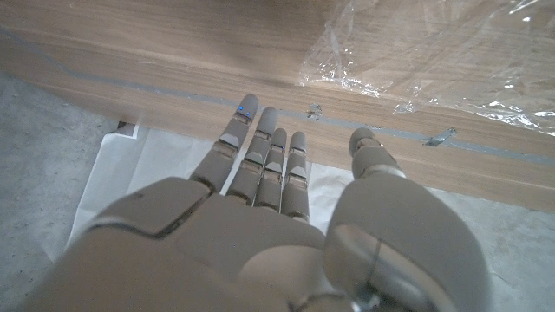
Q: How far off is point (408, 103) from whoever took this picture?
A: 8.0 inches
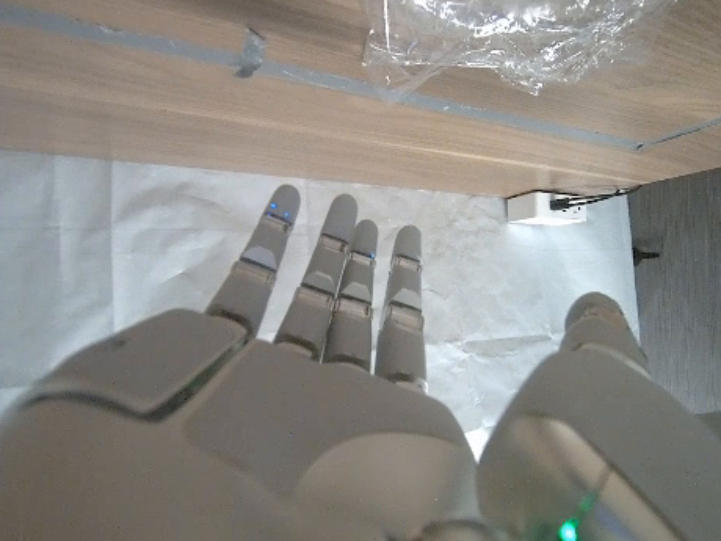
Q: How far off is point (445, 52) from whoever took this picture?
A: 8.9 inches
